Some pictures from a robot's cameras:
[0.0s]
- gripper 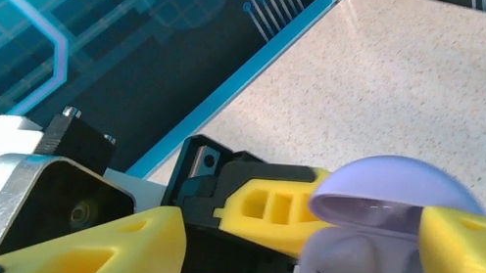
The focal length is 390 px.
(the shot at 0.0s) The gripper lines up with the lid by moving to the right.
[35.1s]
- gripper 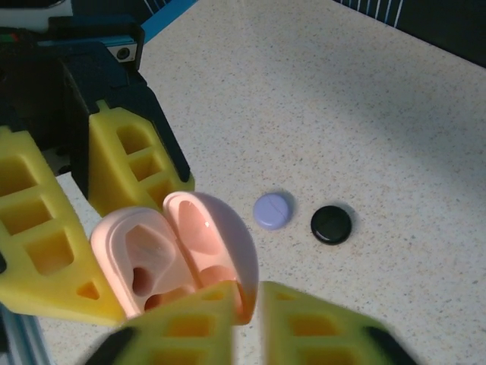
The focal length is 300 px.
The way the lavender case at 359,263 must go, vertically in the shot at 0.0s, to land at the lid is up.
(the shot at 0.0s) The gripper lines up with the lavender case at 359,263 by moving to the right.
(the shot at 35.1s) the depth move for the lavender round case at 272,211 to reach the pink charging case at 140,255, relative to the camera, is closer
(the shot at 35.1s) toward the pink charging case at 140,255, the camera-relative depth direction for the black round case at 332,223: closer
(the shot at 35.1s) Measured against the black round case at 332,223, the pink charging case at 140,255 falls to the left in the image.
